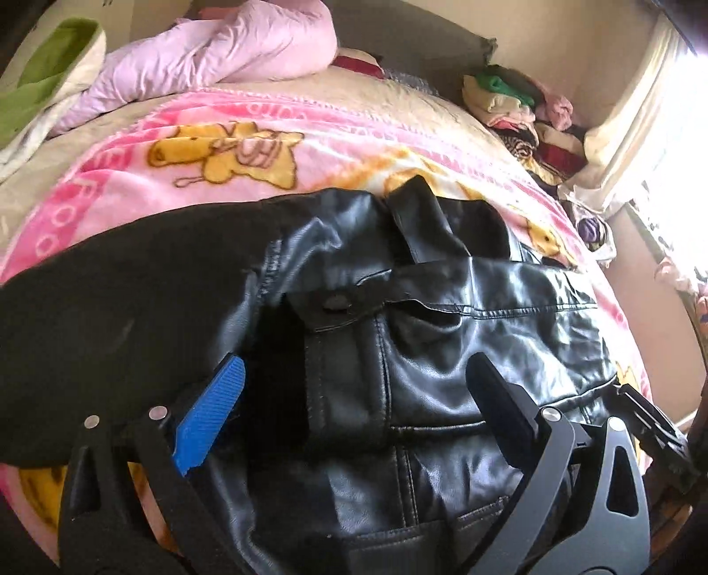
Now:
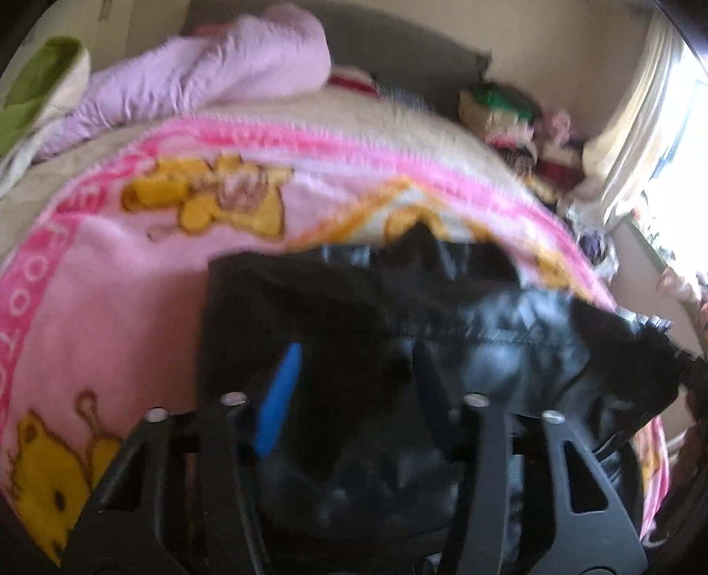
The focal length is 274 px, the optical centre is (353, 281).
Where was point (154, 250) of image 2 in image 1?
[181, 195]
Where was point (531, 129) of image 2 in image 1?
[533, 114]
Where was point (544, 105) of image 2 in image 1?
[547, 91]
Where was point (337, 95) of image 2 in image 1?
[343, 75]
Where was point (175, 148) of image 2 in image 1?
[193, 116]
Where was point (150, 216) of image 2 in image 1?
[175, 170]
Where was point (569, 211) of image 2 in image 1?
[569, 196]
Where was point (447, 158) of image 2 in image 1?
[447, 134]
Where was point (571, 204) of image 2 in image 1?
[572, 190]
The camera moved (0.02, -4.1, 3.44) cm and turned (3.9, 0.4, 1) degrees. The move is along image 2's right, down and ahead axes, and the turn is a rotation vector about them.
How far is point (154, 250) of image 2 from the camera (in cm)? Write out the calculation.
Match in image 1: (181, 195)
Lens distortion: too large to triangulate
Estimated depth ~ 19.2 cm
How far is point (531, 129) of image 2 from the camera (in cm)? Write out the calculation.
Match in image 1: (533, 114)
Lens distortion: too large to triangulate
Estimated depth ~ 116.3 cm
